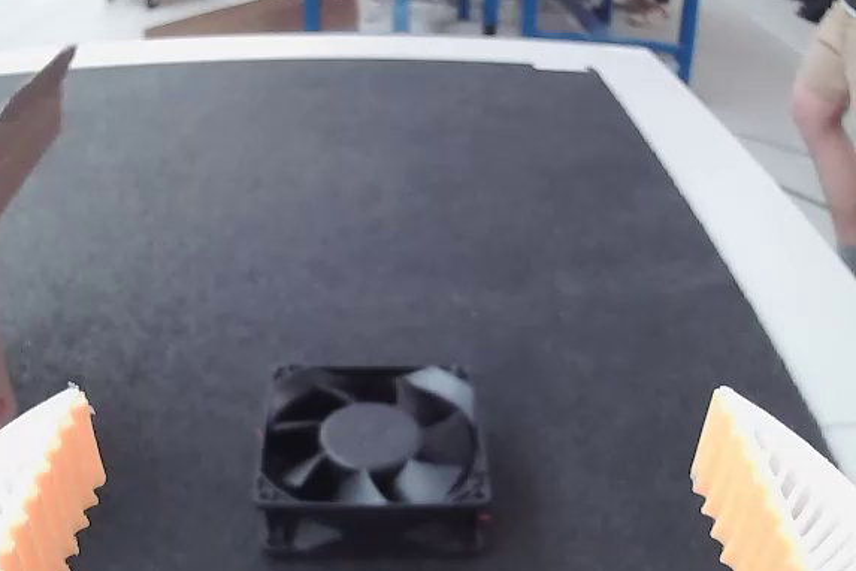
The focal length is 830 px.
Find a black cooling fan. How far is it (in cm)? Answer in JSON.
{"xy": [372, 467], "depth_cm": 32.8}
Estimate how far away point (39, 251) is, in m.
0.538
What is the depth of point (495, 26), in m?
3.227
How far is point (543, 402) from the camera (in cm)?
41.2
